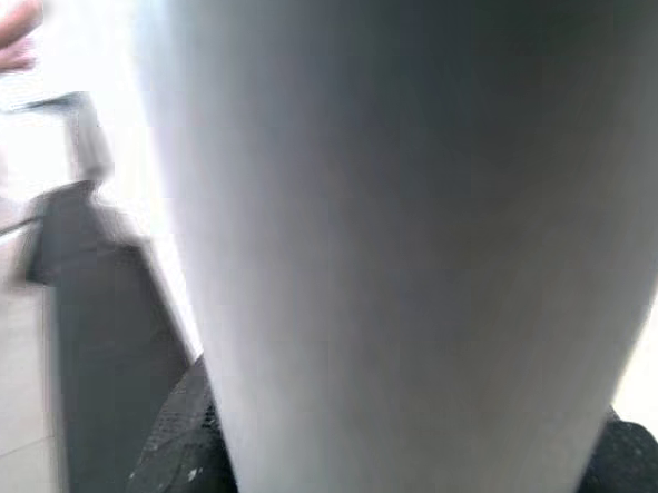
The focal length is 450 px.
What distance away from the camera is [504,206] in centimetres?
4.1

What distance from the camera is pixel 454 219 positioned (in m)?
0.041

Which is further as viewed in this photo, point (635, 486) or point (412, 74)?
point (635, 486)

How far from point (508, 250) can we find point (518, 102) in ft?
0.044

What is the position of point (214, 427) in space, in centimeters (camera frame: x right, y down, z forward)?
(-1.6, 2.5, 6.2)

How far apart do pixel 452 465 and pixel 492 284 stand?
0.026 meters

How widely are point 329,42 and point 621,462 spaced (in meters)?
0.066

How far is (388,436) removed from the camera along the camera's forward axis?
0.172ft

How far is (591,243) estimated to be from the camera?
0.044 metres

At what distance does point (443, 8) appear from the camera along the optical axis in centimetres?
3.4

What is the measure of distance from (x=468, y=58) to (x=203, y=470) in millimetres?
58

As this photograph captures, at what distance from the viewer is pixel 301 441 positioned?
55 mm

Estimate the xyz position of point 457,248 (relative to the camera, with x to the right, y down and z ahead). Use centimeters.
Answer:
(1.2, 0.0, 4.2)

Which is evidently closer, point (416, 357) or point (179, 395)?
point (416, 357)

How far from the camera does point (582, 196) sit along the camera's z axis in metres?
0.042

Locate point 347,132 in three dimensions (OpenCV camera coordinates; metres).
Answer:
(0.002, -0.010, 0.038)

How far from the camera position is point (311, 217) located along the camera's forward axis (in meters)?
0.042

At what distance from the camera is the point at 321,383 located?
50 mm

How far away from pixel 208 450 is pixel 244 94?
0.047 meters

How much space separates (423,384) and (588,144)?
28mm
